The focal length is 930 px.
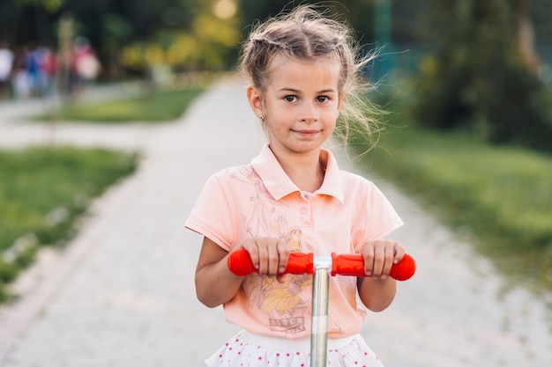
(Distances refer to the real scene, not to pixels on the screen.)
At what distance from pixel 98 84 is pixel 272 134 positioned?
50363mm

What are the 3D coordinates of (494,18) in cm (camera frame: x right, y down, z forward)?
(319, -241, 1360)

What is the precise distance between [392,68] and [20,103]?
12.0m

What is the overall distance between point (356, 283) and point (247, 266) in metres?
0.52

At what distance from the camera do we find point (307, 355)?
239 centimetres

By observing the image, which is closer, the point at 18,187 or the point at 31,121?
the point at 18,187

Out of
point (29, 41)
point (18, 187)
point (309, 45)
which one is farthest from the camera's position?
point (29, 41)

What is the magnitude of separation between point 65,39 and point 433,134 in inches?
257

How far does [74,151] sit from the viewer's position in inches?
533

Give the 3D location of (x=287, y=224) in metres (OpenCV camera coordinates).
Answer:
(0.03, 0.11, 2.37)

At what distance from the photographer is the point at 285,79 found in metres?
2.33

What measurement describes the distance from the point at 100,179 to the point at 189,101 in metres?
21.9

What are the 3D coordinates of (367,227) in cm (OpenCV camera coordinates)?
(24, 12, 247)

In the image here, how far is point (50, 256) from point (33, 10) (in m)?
37.2

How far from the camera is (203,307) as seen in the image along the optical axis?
227 inches

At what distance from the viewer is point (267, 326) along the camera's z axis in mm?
2387

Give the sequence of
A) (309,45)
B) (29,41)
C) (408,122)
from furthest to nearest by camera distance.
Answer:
(29,41)
(408,122)
(309,45)

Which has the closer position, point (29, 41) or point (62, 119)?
point (62, 119)

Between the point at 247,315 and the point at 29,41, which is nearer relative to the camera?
the point at 247,315

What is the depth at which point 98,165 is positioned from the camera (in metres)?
12.6

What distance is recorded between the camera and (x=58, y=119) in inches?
811

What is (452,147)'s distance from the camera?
13930 mm

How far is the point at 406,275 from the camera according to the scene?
2.14m
